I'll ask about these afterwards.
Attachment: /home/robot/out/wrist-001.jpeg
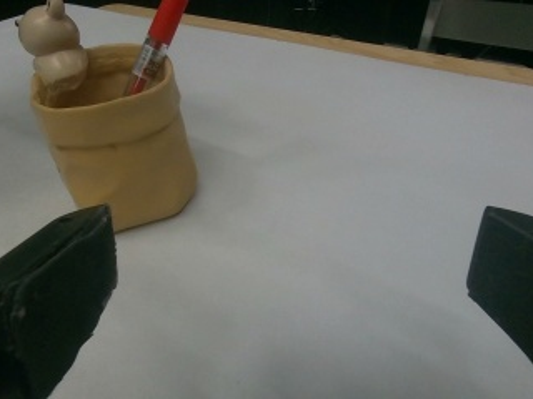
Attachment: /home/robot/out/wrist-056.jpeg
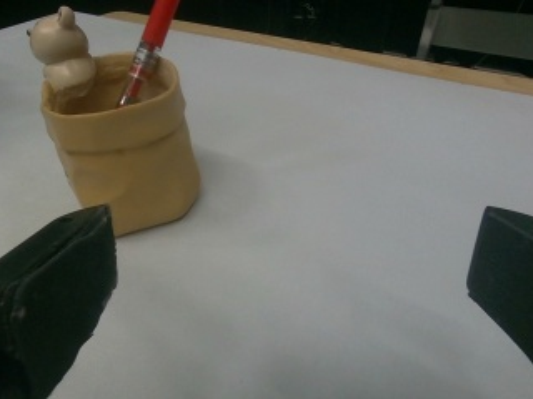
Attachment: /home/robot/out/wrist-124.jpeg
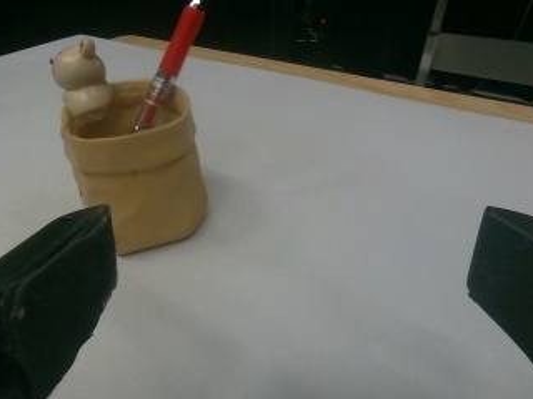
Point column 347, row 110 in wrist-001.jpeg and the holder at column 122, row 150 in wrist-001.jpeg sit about nineteen centimetres from each other.
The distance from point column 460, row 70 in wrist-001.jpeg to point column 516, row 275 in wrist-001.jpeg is thirty-nine centimetres.
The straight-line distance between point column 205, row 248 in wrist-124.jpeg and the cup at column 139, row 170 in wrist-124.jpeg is six centimetres.
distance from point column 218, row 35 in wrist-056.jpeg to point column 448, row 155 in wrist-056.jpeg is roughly thirty-nine centimetres
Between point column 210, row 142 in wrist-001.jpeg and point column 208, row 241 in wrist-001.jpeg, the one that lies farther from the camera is point column 210, row 142 in wrist-001.jpeg.
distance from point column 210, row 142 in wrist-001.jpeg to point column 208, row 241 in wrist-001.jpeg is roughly ten centimetres
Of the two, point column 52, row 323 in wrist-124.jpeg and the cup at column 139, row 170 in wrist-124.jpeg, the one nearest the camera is point column 52, row 323 in wrist-124.jpeg.
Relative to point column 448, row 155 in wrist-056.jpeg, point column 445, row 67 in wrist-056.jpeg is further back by eighteen centimetres.
